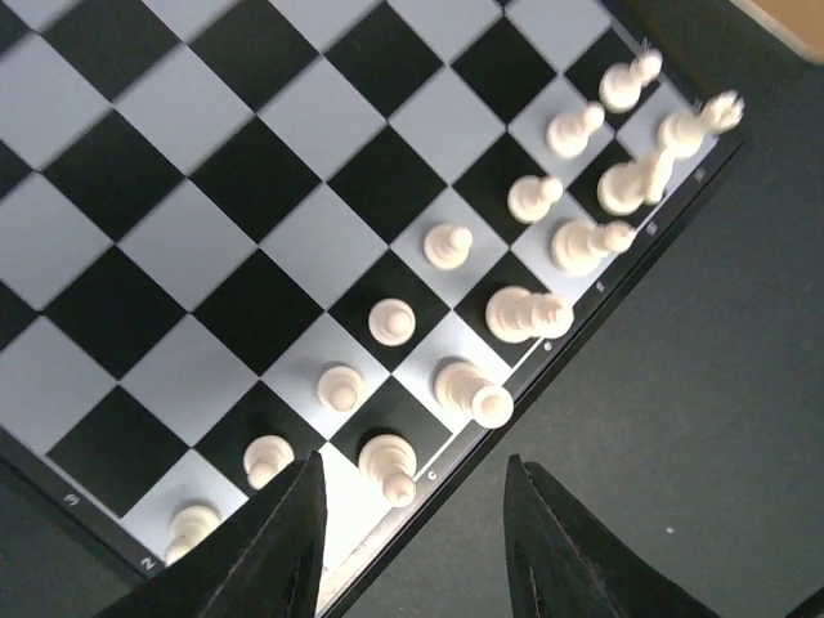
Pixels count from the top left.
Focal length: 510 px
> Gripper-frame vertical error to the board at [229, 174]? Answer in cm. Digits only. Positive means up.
+4.0
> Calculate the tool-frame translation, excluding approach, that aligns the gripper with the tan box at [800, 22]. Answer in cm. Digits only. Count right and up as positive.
[+16.7, +9.1]
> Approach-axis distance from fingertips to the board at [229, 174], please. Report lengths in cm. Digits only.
9.9
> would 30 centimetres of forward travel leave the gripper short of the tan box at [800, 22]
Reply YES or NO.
NO
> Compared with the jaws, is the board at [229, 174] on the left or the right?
left
